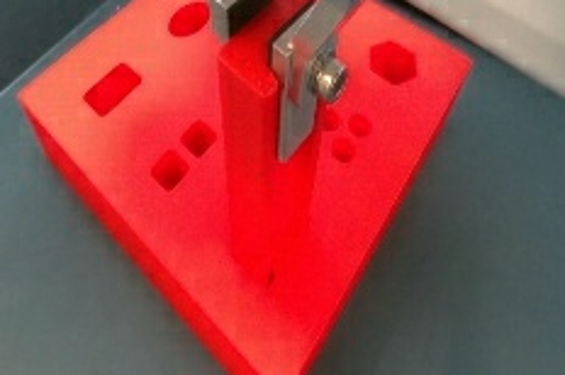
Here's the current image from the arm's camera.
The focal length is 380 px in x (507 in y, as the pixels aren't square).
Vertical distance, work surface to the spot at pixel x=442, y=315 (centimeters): 0.0
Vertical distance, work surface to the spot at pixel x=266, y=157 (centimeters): 12.3
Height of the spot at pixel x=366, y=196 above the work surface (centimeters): 5.1
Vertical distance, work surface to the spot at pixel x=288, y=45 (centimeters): 15.5
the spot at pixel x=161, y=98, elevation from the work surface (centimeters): 5.0
